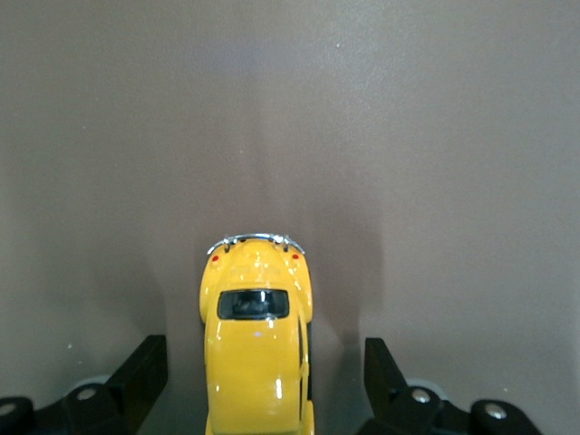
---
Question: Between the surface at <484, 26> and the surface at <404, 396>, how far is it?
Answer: about 15.8 centimeters

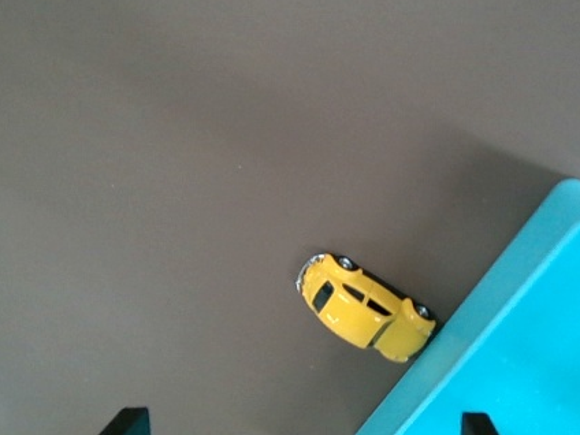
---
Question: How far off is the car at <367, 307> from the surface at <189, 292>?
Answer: about 16.9 centimeters

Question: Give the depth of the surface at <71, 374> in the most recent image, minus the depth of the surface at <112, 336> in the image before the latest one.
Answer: 39.7 centimeters

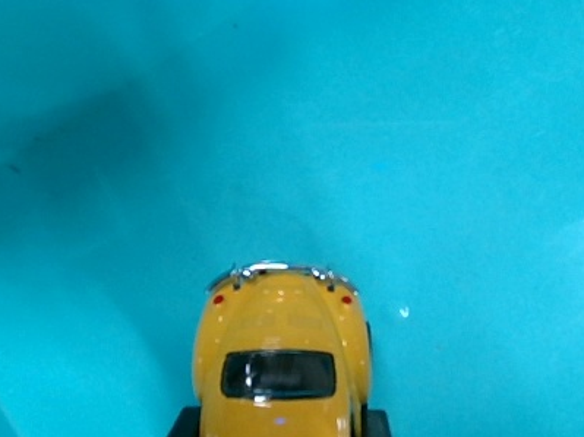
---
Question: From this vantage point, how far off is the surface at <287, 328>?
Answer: about 14.2 centimeters

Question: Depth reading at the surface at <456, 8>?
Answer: about 17.1 centimeters

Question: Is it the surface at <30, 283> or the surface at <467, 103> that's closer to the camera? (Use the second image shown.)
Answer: the surface at <467, 103>

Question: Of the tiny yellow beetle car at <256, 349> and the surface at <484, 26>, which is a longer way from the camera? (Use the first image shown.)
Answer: the surface at <484, 26>

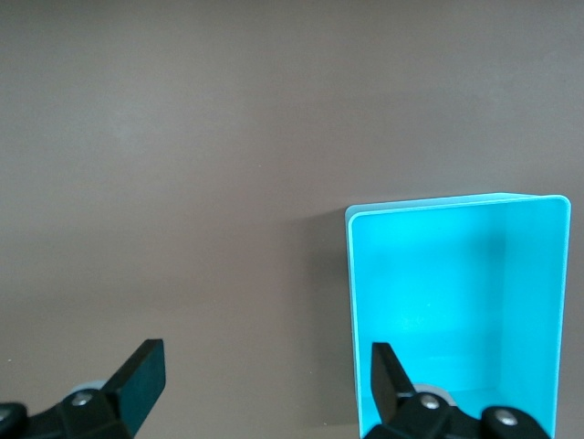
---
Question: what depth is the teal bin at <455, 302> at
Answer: about 51.1 centimeters

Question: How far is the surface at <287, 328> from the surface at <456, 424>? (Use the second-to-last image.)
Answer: about 8.6 centimeters

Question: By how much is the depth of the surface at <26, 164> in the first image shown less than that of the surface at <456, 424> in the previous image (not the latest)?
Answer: 3.6 centimeters

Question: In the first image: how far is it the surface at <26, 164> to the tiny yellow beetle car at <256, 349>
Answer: about 13.0 centimeters

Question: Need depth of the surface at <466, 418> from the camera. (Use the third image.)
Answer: about 18.8 centimeters

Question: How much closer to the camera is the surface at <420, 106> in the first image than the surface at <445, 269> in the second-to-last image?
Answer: 2.5 centimeters

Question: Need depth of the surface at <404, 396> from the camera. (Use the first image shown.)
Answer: about 10.5 centimeters

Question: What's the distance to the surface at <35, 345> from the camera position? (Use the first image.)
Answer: about 16.0 centimeters

